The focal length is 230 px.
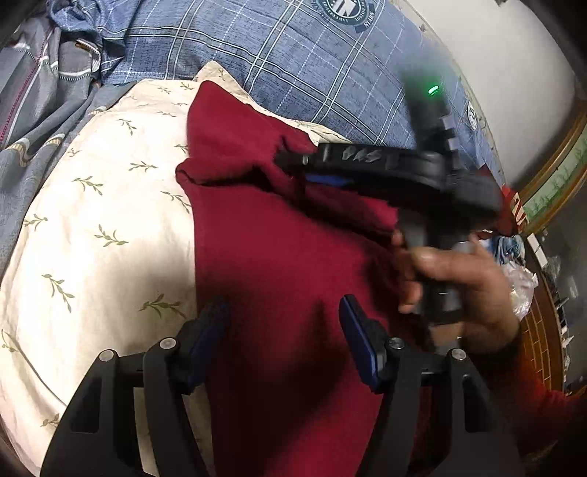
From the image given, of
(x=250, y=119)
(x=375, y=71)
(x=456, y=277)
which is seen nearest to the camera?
(x=456, y=277)

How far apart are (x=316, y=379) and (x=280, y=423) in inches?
1.43

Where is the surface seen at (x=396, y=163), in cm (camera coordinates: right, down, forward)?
(6.0, -4.1, 10.5)

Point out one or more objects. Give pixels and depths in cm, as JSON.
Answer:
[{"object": "cream leaf-print pillow", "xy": [92, 220], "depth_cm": 10.0}, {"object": "red garment", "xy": [278, 249], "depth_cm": 15.9}]

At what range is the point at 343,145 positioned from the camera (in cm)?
12.2

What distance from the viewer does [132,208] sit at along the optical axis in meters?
0.12

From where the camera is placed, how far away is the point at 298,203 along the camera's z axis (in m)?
0.19

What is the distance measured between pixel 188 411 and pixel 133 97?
33.2cm

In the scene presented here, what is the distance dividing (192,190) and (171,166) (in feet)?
0.12

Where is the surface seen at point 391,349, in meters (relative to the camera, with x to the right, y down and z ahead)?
(0.041, 0.042, 0.072)

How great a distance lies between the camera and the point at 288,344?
12.5cm

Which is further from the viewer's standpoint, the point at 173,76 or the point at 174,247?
the point at 173,76

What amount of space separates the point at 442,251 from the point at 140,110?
0.28 metres

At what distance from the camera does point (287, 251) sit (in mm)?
162

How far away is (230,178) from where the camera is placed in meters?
0.16

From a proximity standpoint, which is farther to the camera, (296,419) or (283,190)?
(283,190)

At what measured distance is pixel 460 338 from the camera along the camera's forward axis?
114 mm

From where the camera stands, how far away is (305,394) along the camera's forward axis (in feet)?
0.36
